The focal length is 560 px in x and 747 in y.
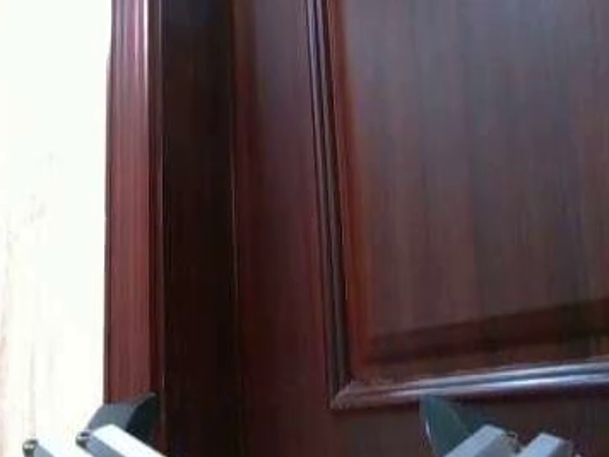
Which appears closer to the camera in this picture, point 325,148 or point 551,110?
point 551,110

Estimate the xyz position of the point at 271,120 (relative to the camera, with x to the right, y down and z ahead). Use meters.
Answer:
(-0.036, -0.089, 0.607)

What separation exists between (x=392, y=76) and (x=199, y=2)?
25.0 cm

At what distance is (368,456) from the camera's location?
47.7 centimetres

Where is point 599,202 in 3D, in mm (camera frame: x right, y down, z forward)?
(203, -13, 401)

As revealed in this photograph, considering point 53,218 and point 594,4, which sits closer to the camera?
point 594,4

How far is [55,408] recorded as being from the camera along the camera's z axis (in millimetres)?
624

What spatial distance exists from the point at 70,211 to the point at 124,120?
149 mm

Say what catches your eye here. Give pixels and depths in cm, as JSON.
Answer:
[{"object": "door", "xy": [529, 113], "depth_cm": 43.8}, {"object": "marble wall", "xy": [35, 148], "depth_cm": 75.8}]

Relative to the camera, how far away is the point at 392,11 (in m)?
0.528

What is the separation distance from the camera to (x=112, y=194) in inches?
22.58

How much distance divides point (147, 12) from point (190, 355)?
0.905 feet

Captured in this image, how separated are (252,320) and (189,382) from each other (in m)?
0.084

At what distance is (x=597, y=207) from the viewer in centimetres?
40.1

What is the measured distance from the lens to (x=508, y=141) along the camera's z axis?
0.445 meters

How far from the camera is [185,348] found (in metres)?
0.541

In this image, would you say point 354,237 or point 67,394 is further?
point 67,394

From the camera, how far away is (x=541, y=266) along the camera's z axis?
41.8cm
